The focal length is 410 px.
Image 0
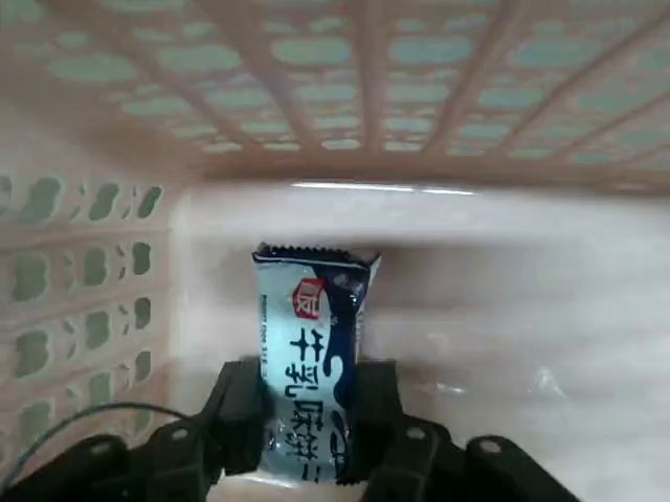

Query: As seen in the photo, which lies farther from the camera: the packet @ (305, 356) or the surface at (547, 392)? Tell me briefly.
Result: The surface at (547, 392).
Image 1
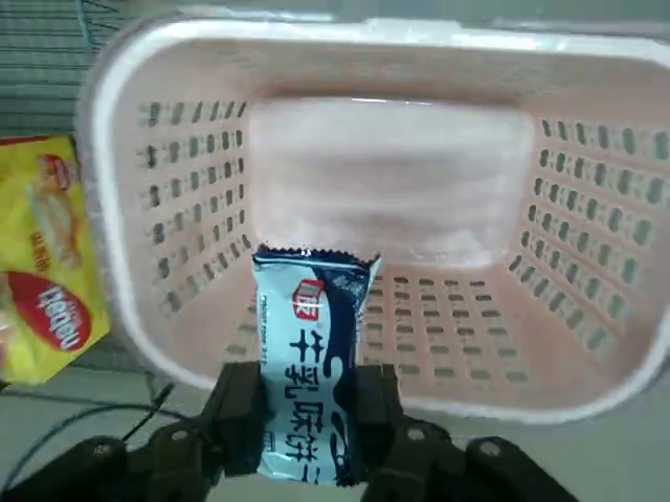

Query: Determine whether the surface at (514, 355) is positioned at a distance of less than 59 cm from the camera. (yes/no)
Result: yes
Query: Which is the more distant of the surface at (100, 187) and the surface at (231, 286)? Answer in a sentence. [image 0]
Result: The surface at (231, 286) is more distant.
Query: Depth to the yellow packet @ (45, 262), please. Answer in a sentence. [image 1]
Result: The camera is 34.2 cm from the yellow packet @ (45, 262).
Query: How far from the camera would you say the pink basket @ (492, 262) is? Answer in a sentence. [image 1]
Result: It's about 36.0 cm away.
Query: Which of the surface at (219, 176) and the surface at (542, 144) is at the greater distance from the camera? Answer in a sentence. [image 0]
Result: The surface at (219, 176) lies farther out.
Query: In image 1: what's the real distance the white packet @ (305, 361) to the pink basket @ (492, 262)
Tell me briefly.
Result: Somewhere around 28.4 cm.
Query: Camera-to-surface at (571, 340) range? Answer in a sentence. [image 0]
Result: Its depth is about 16.8 cm.
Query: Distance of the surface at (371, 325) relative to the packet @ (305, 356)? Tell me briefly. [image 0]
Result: approx 5.7 cm
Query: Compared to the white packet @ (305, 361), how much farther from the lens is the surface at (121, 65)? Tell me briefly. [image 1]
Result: Estimated 5.4 cm.
